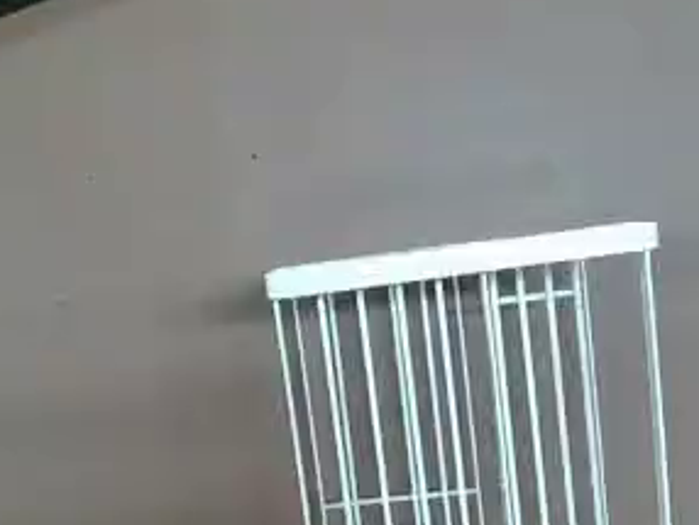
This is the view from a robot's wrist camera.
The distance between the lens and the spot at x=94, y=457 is 60.5cm.
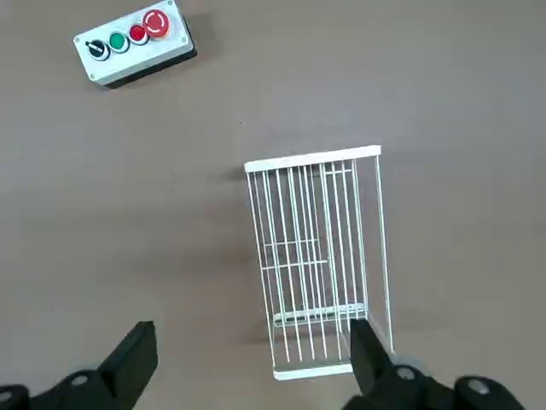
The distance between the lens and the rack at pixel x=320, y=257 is 62.2cm.
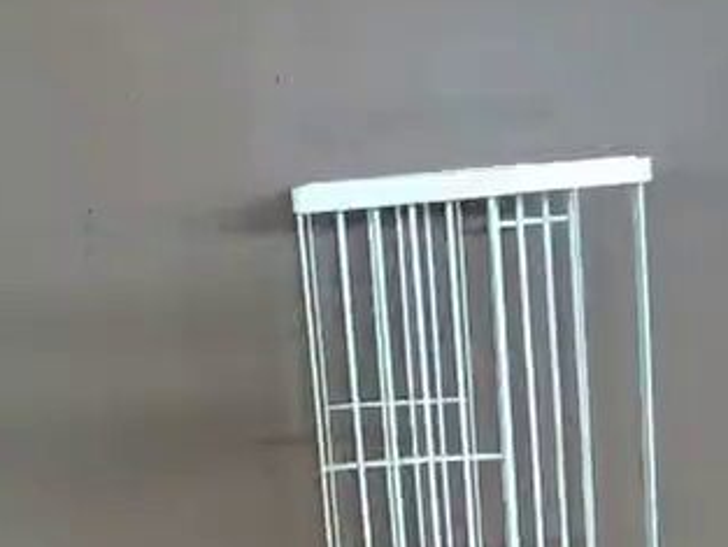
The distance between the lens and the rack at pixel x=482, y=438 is 63.8cm.
